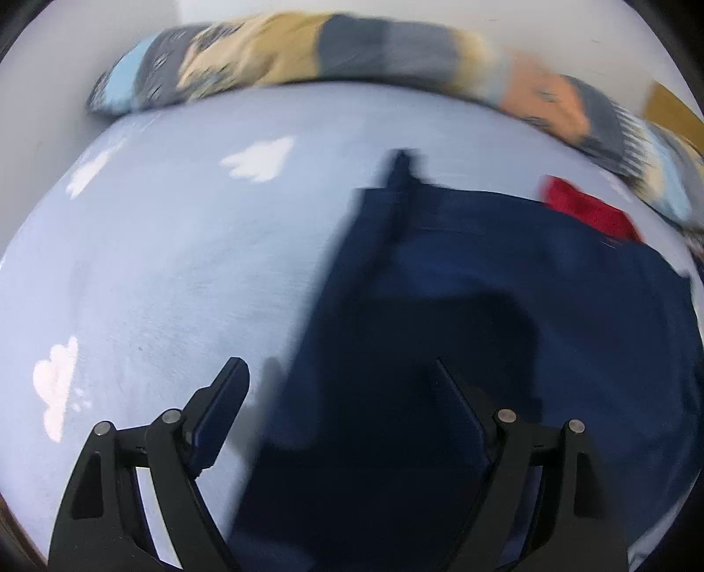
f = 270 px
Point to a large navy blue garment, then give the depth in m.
(x=505, y=308), 0.135 metres
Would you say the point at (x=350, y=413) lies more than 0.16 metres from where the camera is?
no
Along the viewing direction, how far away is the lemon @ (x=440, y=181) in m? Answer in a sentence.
I can't spot any lemon.
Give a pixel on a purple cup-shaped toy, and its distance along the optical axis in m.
I'd need a view that shows the purple cup-shaped toy, and this one doesn't.
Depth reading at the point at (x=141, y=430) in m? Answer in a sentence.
From the look of it, the point at (x=141, y=430) is 0.060 metres from the camera.
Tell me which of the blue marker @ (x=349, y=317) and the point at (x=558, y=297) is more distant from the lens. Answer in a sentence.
I don't see any blue marker in this image.
